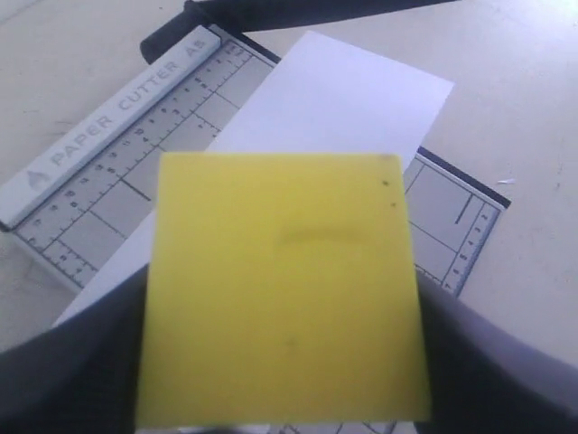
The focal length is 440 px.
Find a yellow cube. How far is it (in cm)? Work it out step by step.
Position in the image: (282, 285)
Edges: (147, 290), (416, 285)
Apparent size = sqrt((416 - 147)^2 + (290 - 285)^2) = 269 px
Real size ≈ 6.0 cm
Distance from the camera = focal length * real size / apparent size = 440 * 6.0 / 269 = 9.8 cm
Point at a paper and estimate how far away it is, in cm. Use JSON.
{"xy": [334, 100], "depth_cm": 28.5}
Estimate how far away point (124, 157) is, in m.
0.252
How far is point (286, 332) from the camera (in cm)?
9.5
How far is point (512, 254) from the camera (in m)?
0.286
